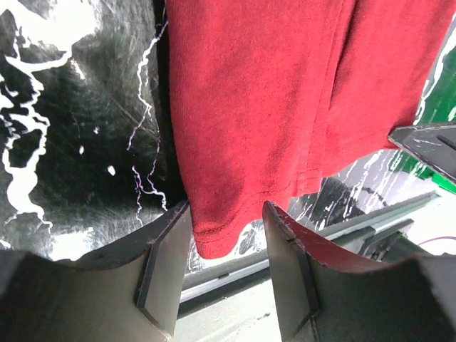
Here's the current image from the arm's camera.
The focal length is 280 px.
**Along the line the hand is pointing, how far ahead of the fingertips does the maroon t-shirt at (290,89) lie? Reply in plain English.**
Around 46mm to go.

**For alignment with the maroon t-shirt, what lateral step should the arm take? Reply in plain English.**
34mm to the right, approximately.

